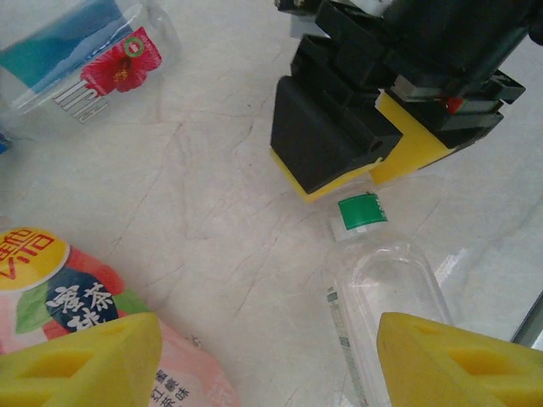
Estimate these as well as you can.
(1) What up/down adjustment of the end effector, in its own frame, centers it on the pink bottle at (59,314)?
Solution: The gripper should go 5.3 cm down.
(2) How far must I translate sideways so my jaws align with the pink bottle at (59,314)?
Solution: My estimate is 10.7 cm left.
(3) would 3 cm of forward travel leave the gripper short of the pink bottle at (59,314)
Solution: yes
